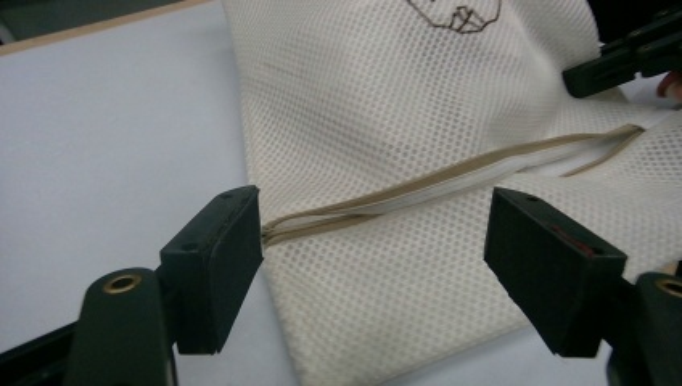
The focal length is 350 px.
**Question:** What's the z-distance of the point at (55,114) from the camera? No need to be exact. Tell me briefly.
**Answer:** Measured from the camera, the point at (55,114) is 10in away.

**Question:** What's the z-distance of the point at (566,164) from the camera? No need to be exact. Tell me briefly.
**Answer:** Measured from the camera, the point at (566,164) is 8in away.

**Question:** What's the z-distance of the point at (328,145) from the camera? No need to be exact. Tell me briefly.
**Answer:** Measured from the camera, the point at (328,145) is 8in away.

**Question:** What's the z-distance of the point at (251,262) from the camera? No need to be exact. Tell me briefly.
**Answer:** Measured from the camera, the point at (251,262) is 4in away.

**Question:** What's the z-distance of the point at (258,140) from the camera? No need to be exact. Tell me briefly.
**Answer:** Measured from the camera, the point at (258,140) is 9in away.

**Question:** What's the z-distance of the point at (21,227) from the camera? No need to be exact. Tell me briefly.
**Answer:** Measured from the camera, the point at (21,227) is 7in away.

